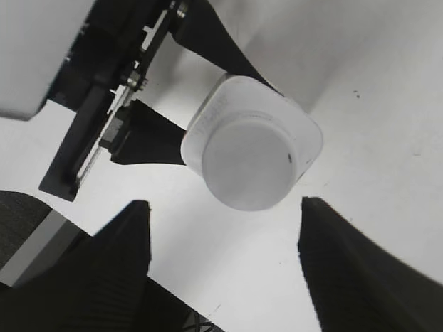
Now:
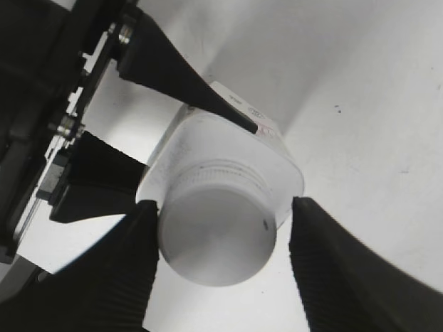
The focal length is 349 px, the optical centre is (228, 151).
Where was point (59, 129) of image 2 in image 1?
[128, 80]
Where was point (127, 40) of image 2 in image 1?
[183, 15]
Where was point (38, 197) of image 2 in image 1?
[100, 145]
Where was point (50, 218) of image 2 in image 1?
[111, 160]
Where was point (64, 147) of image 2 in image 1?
[123, 106]
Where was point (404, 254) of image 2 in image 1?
[415, 234]
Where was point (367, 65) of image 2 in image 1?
[384, 55]
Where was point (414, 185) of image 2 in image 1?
[426, 168]
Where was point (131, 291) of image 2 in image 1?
on the gripper
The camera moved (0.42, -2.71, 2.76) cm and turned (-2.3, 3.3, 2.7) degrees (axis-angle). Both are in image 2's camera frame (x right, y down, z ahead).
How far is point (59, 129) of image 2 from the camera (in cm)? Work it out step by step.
In image 1: (128, 80)
Lens distortion: small
Corrected for the turn = (128, 80) rotated by (2.3, -3.3, -2.7) degrees = (101, 69)
Parallax in y = 69 − 129 = -60 px
Pixels from centre = 69 − 151 = -82 px
Depth = (focal length × move down − pixels from centre × move ahead) / parallax = (349 × (-2.71) − (-82) × 2.76) / (-60) = (-945.79 − (-226.32)) / (-60) = -719.47 / (-60) = 12.0 cm
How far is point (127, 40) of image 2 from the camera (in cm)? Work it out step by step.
In image 1: (183, 15)
Lens distortion: small
Corrected for the turn = (183, 15) rotated by (2.3, -3.3, -2.7) degrees = (155, 0)
Parallax in y = 0 − 40 = -40 px
Pixels from centre = 0 − 151 = -151 px
Depth = (focal length × move down − pixels from centre × move ahead) / parallax = (349 × (-2.71) − (-151) × 2.76) / (-40) = (-945.79 − (-416.76)) / (-40) = -529.03 / (-40) = 13.2 cm
